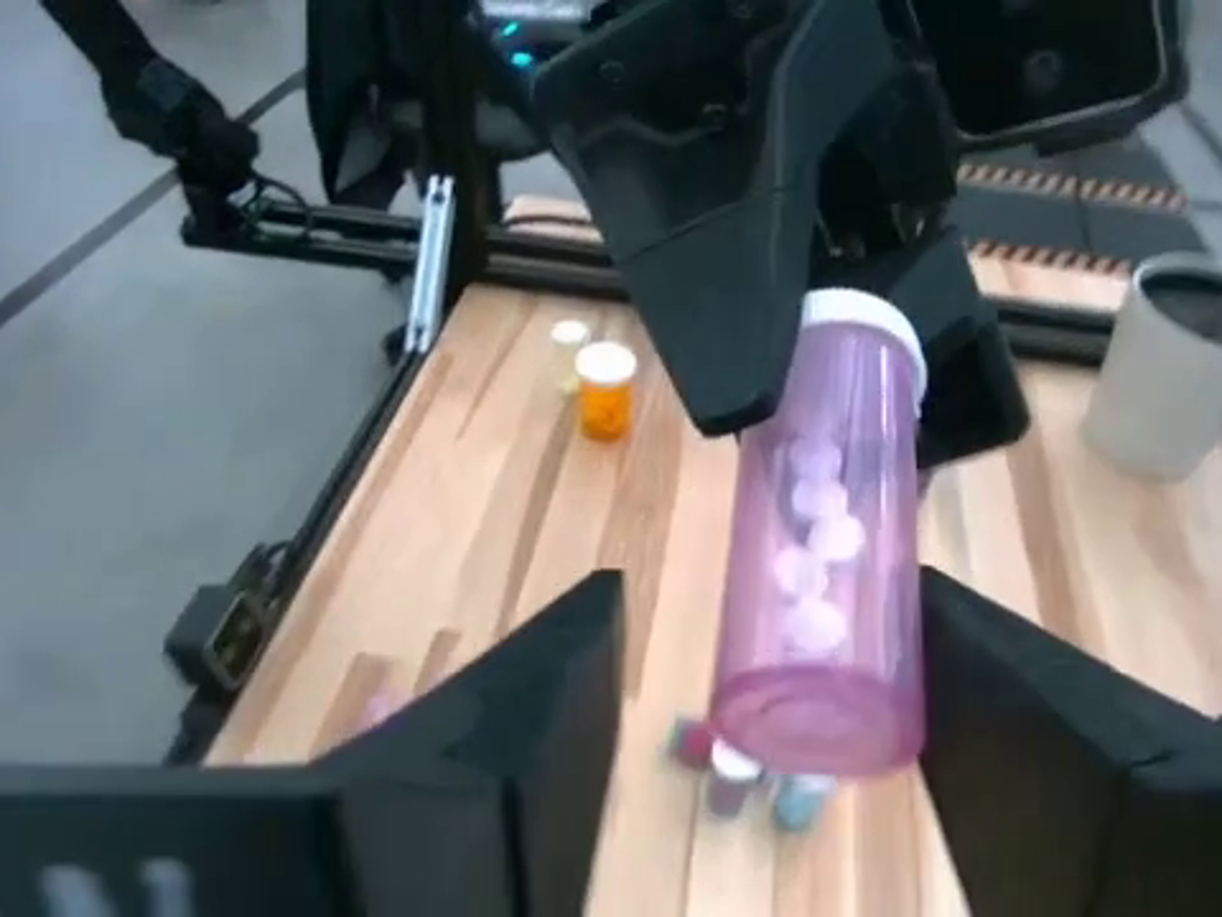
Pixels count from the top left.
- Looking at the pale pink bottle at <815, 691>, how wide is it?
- 0.9 inches
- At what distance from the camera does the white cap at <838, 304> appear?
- 4.8 inches
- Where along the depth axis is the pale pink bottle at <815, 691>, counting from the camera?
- 3.4 inches
